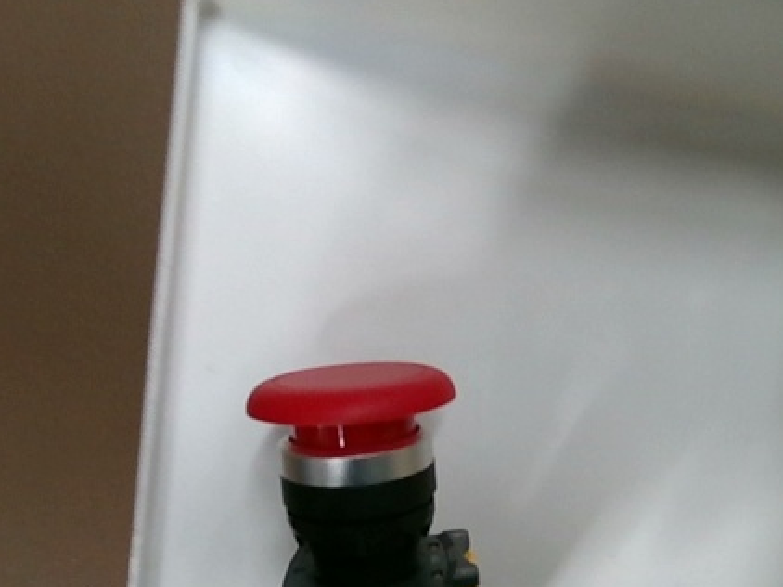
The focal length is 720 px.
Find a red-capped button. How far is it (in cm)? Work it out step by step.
Pixel: (359, 407)
Opposite edges: (257, 419), (451, 399)
Span in the image = √((451 - 257)² + (419 - 399)²) = 195 px
Physical span ≈ 3.7 cm
Distance from the camera = focal length · physical span / span in the image = 720 · 3.7 / 195 = 13.7 cm
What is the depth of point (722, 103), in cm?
23.5
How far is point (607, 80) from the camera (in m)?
0.24
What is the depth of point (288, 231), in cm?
24.0
